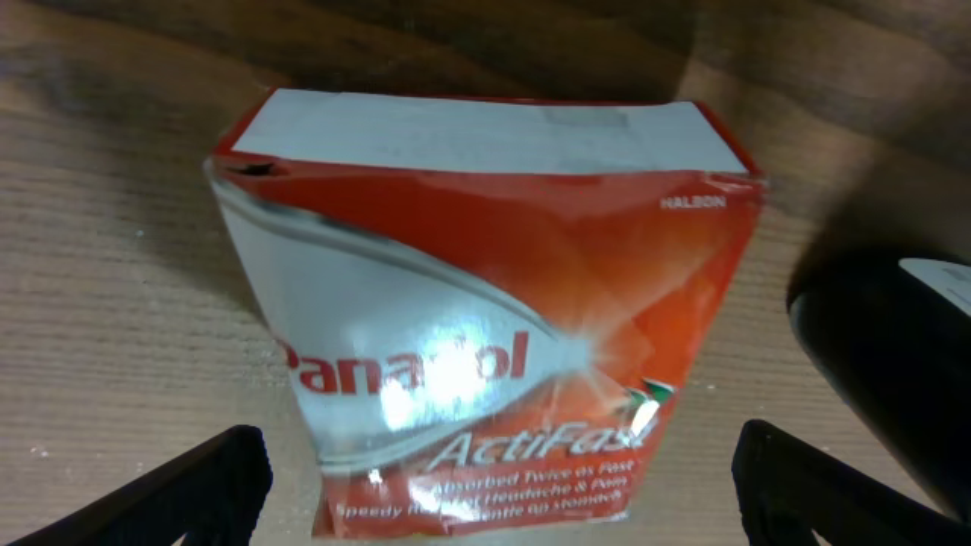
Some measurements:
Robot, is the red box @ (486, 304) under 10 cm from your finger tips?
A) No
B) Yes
B) Yes
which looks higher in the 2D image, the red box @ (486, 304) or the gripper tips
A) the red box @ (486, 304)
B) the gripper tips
A) the red box @ (486, 304)
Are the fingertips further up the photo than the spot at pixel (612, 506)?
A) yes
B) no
A) yes
